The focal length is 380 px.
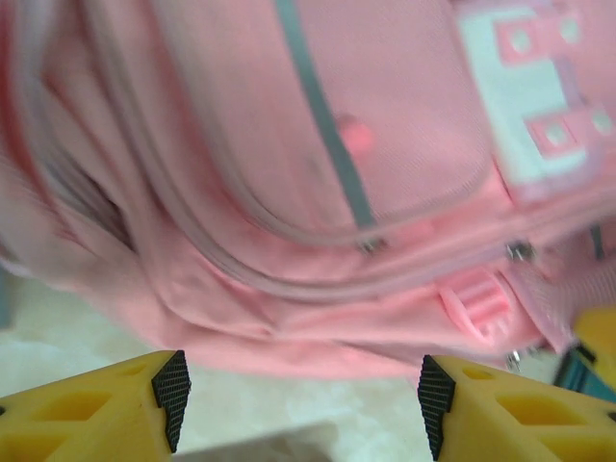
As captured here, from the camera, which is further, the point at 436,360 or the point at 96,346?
the point at 96,346

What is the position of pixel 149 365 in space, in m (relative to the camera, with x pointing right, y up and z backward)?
(-0.033, -0.028, -0.081)

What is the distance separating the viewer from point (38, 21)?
126mm

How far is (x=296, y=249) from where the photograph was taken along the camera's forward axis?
0.155 m

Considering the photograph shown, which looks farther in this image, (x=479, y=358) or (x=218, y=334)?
(x=479, y=358)

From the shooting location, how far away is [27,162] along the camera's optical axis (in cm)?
13.3

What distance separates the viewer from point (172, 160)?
5.42 inches

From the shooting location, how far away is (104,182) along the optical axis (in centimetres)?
13.5

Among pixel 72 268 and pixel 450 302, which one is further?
pixel 450 302

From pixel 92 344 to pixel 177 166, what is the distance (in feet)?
0.365

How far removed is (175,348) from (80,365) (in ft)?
0.199

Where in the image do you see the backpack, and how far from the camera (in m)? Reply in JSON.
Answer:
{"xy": [318, 173], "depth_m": 0.153}

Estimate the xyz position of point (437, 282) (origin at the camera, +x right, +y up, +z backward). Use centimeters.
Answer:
(6.9, -2.5, -19.2)

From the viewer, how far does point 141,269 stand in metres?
0.150

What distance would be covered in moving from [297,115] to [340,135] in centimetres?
1.9

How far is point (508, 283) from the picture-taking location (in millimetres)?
201

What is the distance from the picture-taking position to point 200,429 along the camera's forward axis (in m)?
0.197

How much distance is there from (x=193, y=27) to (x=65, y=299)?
0.142m
